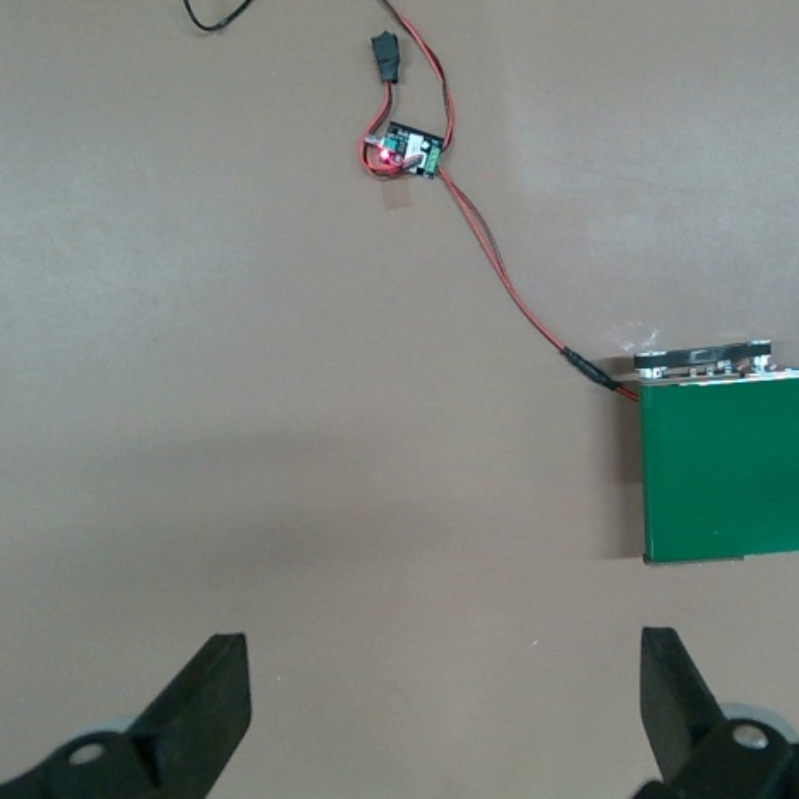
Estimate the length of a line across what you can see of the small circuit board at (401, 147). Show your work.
Actual span ~ 5.1 cm
Edges: (381, 141), (437, 160)
Span in the image = sqrt((437 - 381)**2 + (160 - 141)**2) = 59 px
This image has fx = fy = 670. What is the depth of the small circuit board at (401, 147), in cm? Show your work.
Distance from the camera = focal length * actual span / span in the image = 670 * 5.1 / 59 = 57.9 cm
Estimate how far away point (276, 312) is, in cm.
59.1
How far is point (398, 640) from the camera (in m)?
0.636
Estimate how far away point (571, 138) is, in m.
0.573
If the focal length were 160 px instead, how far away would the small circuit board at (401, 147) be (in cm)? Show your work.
Distance from the camera = focal length * actual span / span in the image = 160 * 5.1 / 59 = 13.8 cm
